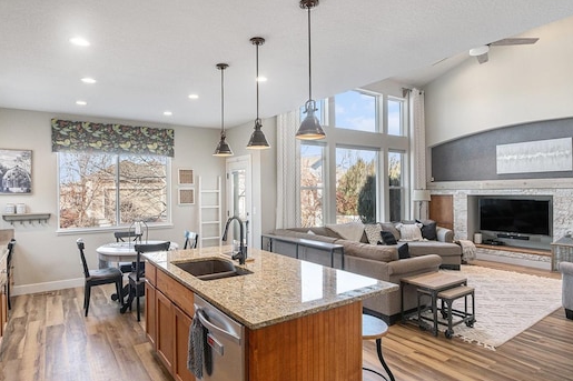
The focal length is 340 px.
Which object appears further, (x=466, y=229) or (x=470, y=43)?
(x=466, y=229)

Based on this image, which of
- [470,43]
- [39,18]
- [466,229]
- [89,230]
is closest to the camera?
[39,18]

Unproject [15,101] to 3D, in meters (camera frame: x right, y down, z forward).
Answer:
(-3.75, -1.23, 4.42)

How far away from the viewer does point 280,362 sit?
5.48 feet

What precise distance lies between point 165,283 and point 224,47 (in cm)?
206

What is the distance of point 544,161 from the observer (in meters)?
7.04

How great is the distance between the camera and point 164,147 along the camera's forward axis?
6.05 meters

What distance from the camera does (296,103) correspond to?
488 cm

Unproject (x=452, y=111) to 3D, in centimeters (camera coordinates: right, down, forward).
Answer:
(399, -192, 846)

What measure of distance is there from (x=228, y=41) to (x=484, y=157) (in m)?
7.13

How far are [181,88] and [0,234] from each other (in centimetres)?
341

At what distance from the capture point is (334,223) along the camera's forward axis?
703 cm

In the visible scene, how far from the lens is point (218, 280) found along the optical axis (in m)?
2.27

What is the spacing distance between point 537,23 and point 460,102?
606 centimetres

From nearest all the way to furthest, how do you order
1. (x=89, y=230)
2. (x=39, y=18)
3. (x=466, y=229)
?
(x=39, y=18) → (x=89, y=230) → (x=466, y=229)

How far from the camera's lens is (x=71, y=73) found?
3418 mm

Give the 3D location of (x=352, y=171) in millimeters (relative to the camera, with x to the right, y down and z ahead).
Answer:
(1441, -423, 7630)

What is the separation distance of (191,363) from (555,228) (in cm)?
762

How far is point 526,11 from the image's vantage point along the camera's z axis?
2.46 metres

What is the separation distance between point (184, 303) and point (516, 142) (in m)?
7.76

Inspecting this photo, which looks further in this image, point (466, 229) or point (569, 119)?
point (466, 229)

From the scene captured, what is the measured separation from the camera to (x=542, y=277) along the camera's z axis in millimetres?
6286

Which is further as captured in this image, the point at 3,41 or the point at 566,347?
the point at 566,347
